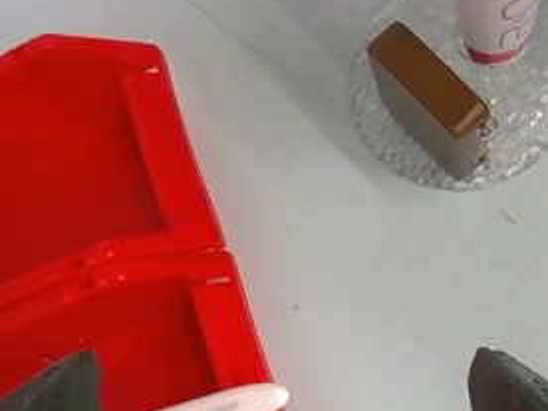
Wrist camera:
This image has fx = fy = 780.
**Question:** Where along the depth axis is the spot at pixel x=64, y=4, counting from the camera? [centimeters]
**Answer:** Approx. 48.3 cm.

**Question:** Where along the depth axis is the spot at pixel x=155, y=400, counting from the camera? [centimeters]
**Answer:** Approx. 40.7 cm.

**Question:** Where along the depth axis is the spot at pixel x=443, y=40, counting from the camera? [centimeters]
**Answer:** Approx. 41.4 cm.

**Question:** Where along the depth axis is the spot at pixel x=509, y=352, counting from the camera? [centimeters]
**Answer:** Approx. 37.5 cm.

**Question:** Where along the depth axis is the spot at pixel x=390, y=175, counting from the camera? [centimeters]
**Answer:** Approx. 40.9 cm.

